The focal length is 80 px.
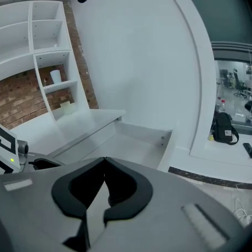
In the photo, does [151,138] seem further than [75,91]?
No

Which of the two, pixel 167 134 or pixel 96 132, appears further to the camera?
pixel 96 132

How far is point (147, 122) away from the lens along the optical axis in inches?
30.36

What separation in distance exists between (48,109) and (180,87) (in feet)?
2.910

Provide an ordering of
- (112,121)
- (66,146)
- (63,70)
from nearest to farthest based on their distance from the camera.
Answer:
(66,146)
(112,121)
(63,70)

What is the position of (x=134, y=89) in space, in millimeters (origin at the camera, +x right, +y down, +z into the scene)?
(76, -312, 678)

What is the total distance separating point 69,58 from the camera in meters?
0.420

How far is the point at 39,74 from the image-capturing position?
0.422 meters

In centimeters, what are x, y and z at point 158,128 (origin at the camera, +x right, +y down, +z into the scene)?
(12.6, 1.0, 32.2)

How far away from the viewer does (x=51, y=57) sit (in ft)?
1.093

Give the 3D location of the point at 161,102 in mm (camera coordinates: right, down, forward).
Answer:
(275, -170, 612)

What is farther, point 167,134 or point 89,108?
point 89,108

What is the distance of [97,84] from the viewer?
86.7cm

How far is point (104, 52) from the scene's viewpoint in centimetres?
60.7

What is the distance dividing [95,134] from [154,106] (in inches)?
20.16

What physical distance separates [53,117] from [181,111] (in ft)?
2.919

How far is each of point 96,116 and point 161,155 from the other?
352 mm

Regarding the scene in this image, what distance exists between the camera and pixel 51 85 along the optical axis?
0.362m

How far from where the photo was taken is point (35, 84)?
41.7cm

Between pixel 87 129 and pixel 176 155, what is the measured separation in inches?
30.49

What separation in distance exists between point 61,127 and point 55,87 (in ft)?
1.190

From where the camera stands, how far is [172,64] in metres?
0.438

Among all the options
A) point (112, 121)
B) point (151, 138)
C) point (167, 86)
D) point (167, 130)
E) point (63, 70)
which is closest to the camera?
point (167, 130)
